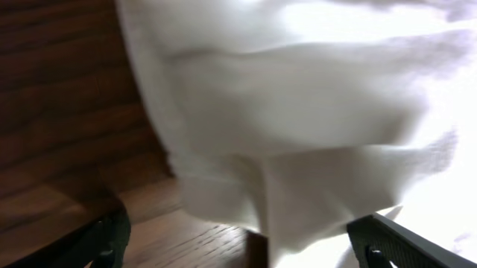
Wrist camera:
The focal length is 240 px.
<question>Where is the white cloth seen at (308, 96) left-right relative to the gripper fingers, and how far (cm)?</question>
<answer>3.1 to the right</answer>
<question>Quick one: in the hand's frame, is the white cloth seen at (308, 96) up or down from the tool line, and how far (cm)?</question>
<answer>4.1 up</answer>
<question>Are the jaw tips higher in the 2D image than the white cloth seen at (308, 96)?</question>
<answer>no</answer>
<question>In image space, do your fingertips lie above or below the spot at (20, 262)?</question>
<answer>above</answer>
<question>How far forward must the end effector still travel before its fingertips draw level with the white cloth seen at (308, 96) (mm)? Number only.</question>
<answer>32</answer>
